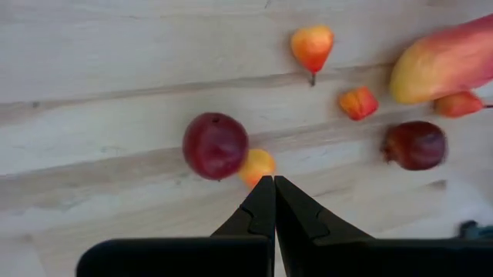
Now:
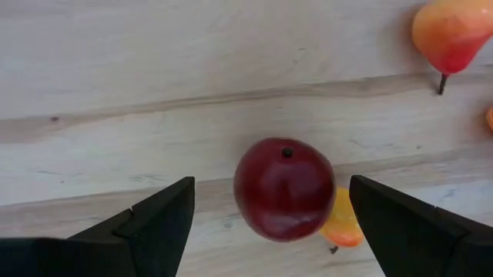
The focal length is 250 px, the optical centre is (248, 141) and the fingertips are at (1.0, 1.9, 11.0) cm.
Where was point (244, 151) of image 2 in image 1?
[188, 123]
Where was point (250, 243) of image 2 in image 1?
[193, 194]
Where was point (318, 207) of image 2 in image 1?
[235, 151]
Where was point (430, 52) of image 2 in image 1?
[302, 60]
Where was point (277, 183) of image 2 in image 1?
[210, 138]
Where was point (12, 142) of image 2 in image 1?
out of view
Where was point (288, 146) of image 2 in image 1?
[216, 116]
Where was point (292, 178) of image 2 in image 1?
[220, 135]
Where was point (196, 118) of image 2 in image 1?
[149, 103]
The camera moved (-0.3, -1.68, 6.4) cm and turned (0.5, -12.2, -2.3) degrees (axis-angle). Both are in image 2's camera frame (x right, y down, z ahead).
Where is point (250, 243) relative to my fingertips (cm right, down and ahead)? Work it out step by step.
Match in image 1: (193, 194)
Lens distortion: small
Without the rotation = (193, 194) rotated by (-0.5, 12.2, 2.3) degrees = (245, 194)
Disparity in y = 194 - 243 = -49 px
Pixels from centre = 194 - 141 = 53 px
Depth = (focal length * move down - pixels from centre * move ahead) / disparity = (250 * (-1.68) - 53 * 6.4) / (-49) = (-420 - 339.2) / (-49) = -759.2 / (-49) = 15.5 cm
Right of the camera = (x - centre x) * depth / focal length = (250 - 248) * 15.5 / 250 = 0.1 cm
Down from the camera = (y - centre y) * depth / focal length = (243 - 141) * 15.5 / 250 = 6.3 cm
From the fingertips = (right, down, depth) - fingertips = (0.1, 6.3, 15.5) - (1.0, 1.9, 11.0) = (-0.9, 4.4, 4.5) cm
Between the fingers? no
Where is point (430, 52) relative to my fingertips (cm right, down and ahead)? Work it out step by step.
Match in image 1: (302, 60)
Lens distortion: small
Without the rotation = (302, 60) rotated by (-0.5, 12.2, 2.3) degrees = (365, 60)
Disparity in x = 365 - 430 = -65 px
Pixels from centre = 365 - 248 = 117 px
Depth = (focal length * move right - pixels from centre * move ahead) / disparity = (250 * (-0.3) - 117 * 6.4) / (-65) = (-75 - 748.8) / (-65) = -823.8 / (-65) = 12.7 cm
Right of the camera: about 9.4 cm
Down from the camera: about -4.6 cm
From the fingertips = (right, down, depth) - fingertips = (9.4, -4.6, 12.7) - (1.0, 1.9, 11.0) = (8.4, -6.5, 1.7) cm
Between the fingers? no
